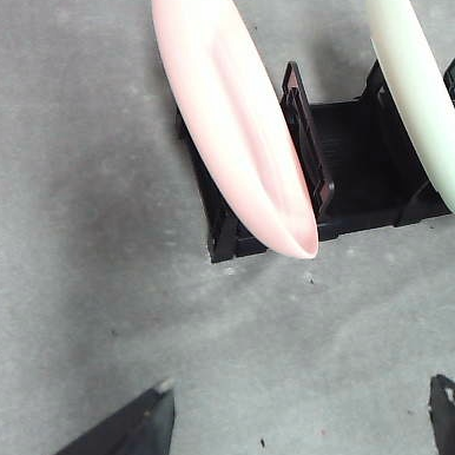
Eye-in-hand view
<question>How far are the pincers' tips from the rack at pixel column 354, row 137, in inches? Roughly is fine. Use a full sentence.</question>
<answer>The gap from the gripper tips to the rack at pixel column 354, row 137 is around 14 inches.</answer>
